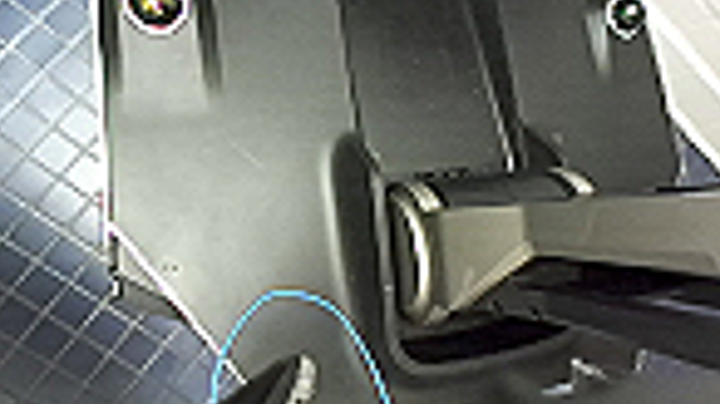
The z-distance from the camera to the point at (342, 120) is 424 mm.
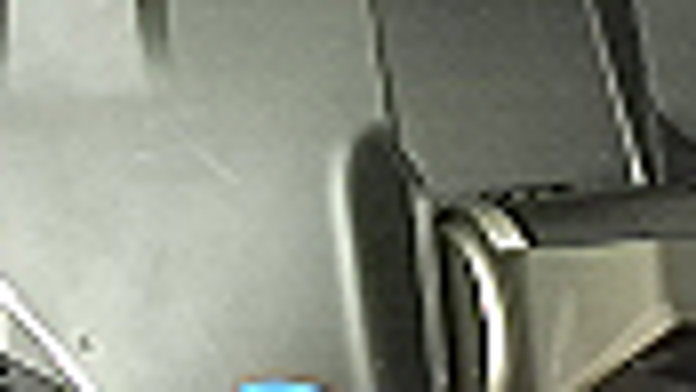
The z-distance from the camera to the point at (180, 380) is 370 mm.
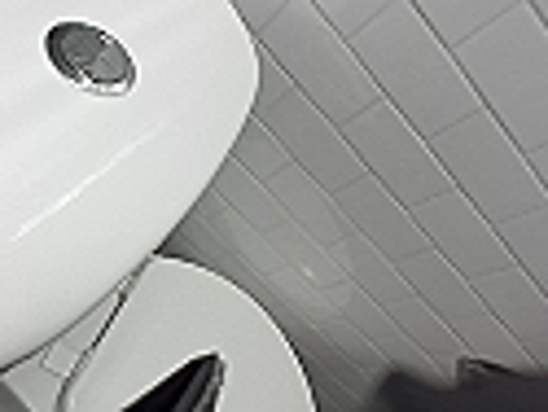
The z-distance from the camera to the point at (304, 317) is 763 mm.
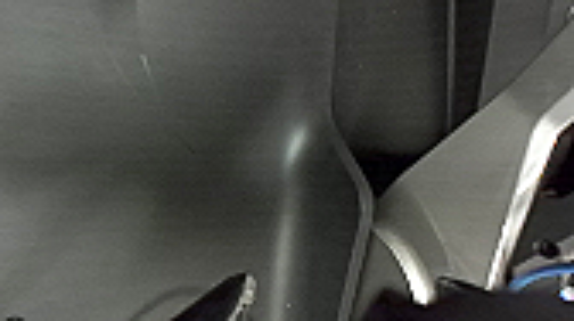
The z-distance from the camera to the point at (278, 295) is 211 mm.
